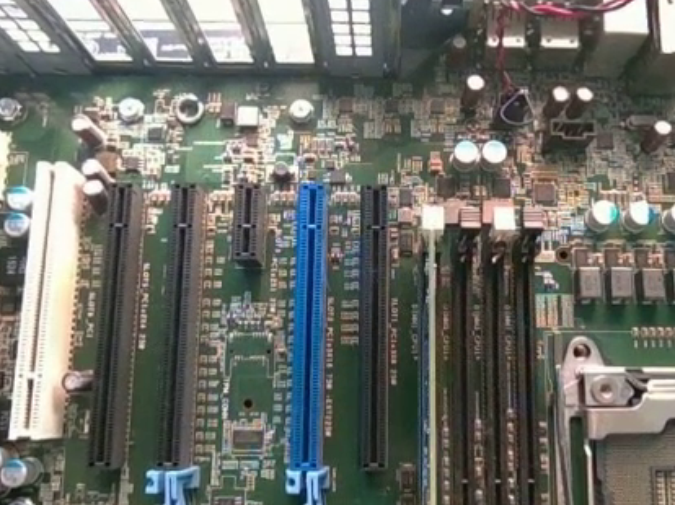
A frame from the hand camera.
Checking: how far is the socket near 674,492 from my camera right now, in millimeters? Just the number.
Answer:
188
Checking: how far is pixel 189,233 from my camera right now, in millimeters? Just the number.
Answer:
213
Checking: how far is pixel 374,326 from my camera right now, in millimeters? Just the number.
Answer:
205
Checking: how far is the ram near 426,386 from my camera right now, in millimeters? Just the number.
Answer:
199
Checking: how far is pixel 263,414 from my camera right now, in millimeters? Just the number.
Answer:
206
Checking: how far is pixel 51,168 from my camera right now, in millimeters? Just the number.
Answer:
216
